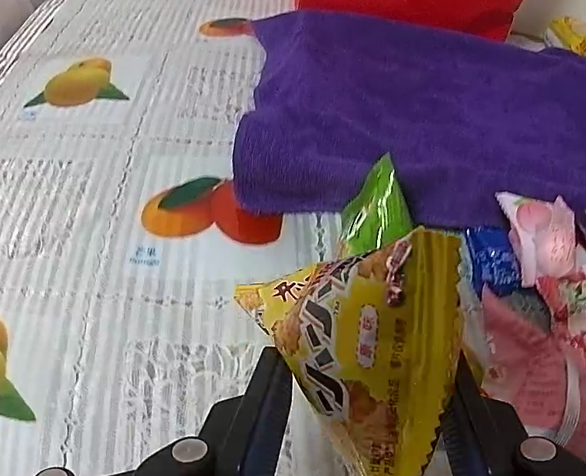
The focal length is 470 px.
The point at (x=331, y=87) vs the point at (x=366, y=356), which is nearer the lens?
the point at (x=366, y=356)
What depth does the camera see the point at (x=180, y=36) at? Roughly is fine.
40 centimeters
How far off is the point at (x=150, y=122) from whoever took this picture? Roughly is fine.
32 centimeters
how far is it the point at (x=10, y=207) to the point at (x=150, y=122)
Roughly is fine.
11 centimeters
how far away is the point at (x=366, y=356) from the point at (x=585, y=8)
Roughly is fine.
66 centimeters
